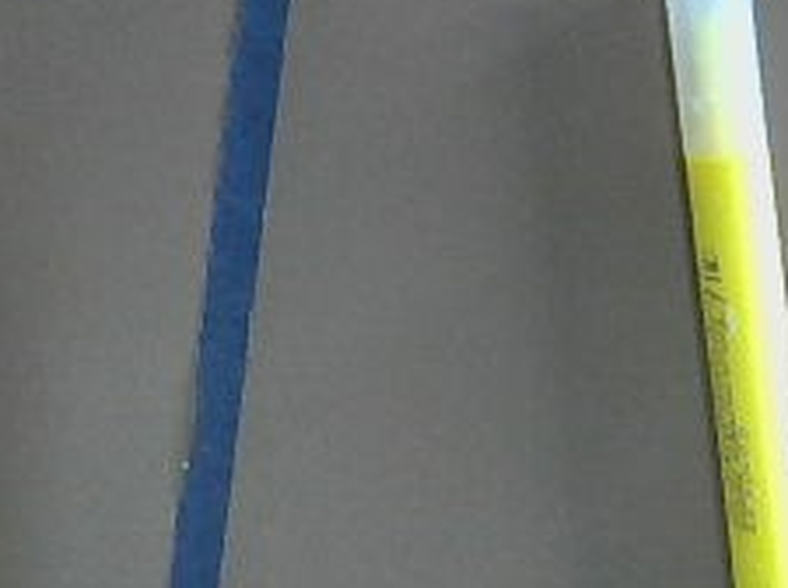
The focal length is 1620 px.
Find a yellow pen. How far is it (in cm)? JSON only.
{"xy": [712, 1], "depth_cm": 30.8}
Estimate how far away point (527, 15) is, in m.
0.316
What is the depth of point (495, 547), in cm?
32.3
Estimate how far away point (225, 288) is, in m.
0.321
